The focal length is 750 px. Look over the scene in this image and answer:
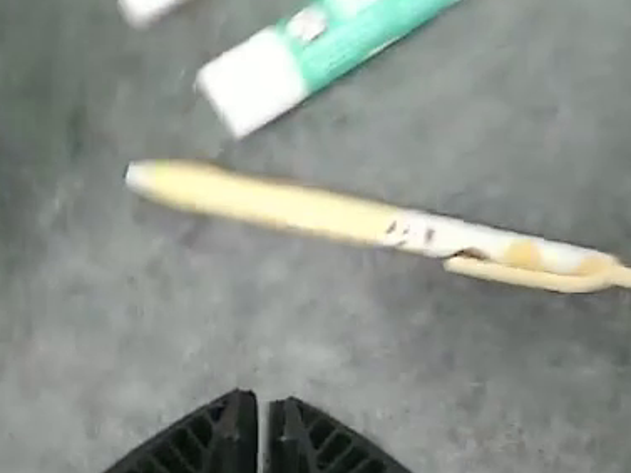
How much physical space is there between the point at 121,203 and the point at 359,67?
7.8 centimetres

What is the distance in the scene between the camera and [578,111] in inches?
9.10

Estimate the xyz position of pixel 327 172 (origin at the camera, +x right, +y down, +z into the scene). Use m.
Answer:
(0.003, -0.018, 0.219)

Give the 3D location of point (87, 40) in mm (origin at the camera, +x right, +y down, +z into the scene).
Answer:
(-63, -54, 214)

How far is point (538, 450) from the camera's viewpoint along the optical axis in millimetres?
222

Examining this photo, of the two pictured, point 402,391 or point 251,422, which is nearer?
point 251,422

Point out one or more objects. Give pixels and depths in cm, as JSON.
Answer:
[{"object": "yellow pen", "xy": [370, 223], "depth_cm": 21.3}]

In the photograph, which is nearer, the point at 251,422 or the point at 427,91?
the point at 251,422

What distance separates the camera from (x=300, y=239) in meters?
0.22

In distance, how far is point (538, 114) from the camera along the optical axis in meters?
0.23

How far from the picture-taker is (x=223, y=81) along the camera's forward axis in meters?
0.20

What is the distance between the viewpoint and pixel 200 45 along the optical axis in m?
0.22

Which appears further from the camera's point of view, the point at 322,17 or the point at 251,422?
the point at 322,17

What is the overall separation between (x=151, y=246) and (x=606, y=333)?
137 mm

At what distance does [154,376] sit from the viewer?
208 mm

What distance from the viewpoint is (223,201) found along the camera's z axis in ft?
0.68

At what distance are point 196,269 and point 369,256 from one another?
0.05 m

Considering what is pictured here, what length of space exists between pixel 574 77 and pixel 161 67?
12.2 cm
